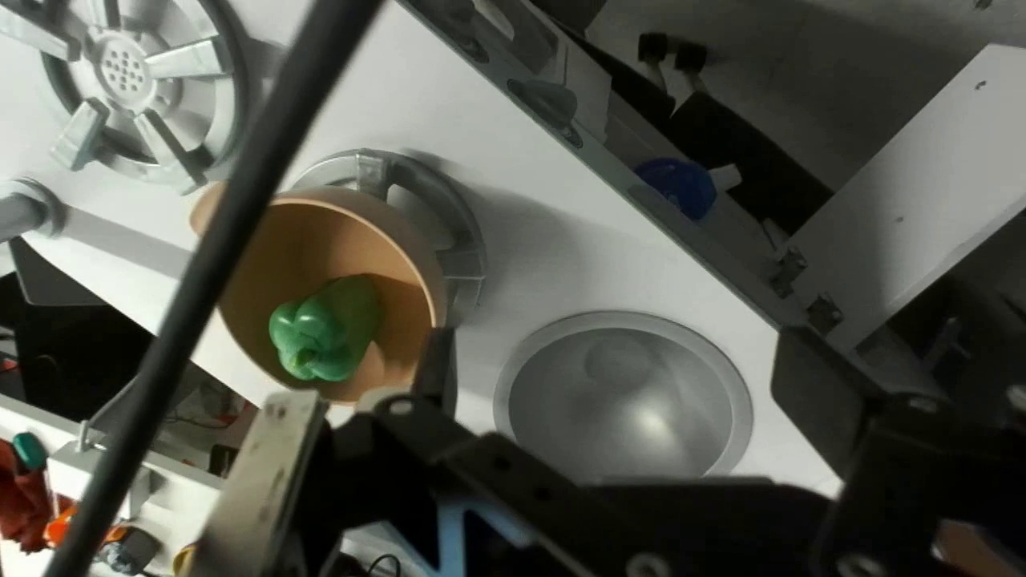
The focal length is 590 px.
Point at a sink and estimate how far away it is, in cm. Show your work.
Location: (741, 405)
Edges: (494, 401), (747, 390)
Apparent size = √((747 − 494)² + (401 − 390)²) = 253 px
Real size ≈ 15.7 cm
Distance from the camera = focal length × real size / apparent size = 590 × 15.7 / 253 = 36.6 cm
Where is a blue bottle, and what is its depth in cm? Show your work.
Location: (677, 184)
Edges: (655, 158), (713, 206)
Apparent size = √((713 − 655)² + (206 − 158)²) = 75 px
Real size ≈ 7.2 cm
Distance from the camera = focal length × real size / apparent size = 590 × 7.2 / 75 = 56.6 cm
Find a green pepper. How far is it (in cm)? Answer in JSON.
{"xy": [324, 328], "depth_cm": 28.6}
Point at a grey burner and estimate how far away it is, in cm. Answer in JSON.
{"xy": [460, 263], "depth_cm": 32.8}
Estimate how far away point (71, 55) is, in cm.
31.4
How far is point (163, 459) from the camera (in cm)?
93.9
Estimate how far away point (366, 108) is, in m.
0.317
